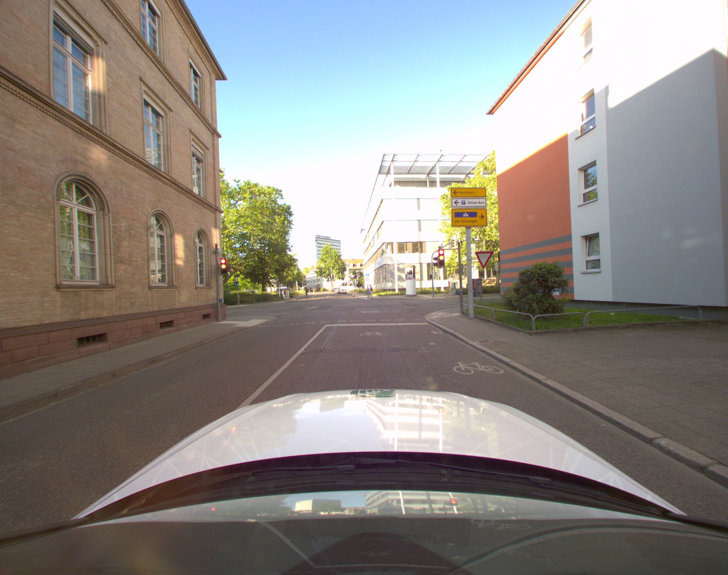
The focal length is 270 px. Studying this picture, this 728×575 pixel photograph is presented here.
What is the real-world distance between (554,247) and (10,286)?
57.7 ft

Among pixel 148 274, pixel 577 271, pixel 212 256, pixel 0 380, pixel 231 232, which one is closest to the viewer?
pixel 0 380

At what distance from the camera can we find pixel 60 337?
20.6ft

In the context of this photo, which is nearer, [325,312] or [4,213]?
[4,213]

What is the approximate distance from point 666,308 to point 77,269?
55.7ft

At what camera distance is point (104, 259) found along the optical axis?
773 centimetres

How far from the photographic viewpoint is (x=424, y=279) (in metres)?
47.8

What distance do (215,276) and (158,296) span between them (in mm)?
4645

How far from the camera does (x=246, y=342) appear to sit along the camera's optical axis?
8588 millimetres

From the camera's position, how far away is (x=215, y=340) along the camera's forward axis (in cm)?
926

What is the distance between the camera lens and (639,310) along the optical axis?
30.7ft

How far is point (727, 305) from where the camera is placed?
7.32m

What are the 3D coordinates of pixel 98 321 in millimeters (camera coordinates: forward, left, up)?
(7246, 7200, -935)

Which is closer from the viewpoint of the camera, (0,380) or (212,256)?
(0,380)

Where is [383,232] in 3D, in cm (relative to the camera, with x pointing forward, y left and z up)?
(4699, -250, 903)

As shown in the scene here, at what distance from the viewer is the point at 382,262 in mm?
49463

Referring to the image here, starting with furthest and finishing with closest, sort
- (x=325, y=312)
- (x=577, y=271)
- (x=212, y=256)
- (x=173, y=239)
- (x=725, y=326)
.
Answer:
(x=325, y=312) → (x=212, y=256) → (x=577, y=271) → (x=173, y=239) → (x=725, y=326)

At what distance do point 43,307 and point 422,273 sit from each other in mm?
44971

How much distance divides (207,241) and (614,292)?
17.7m

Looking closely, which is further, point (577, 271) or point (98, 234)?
point (577, 271)

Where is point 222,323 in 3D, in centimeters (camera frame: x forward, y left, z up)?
(1327, 712, -183)

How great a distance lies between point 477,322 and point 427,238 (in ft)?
129

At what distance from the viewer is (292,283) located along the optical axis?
50.6 m
